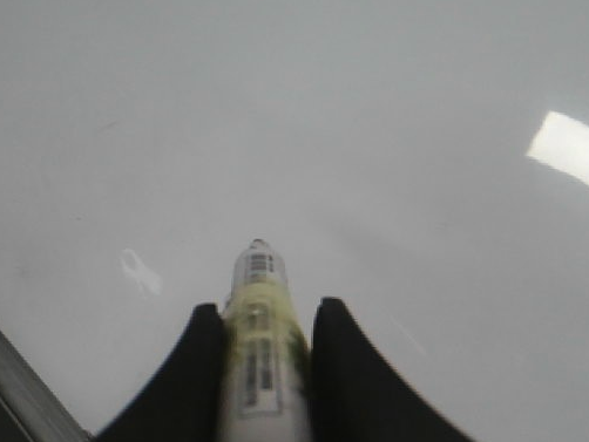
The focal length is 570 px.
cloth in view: No
white marker (x, y): (259, 342)
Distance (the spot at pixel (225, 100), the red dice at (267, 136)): Red dice not visible
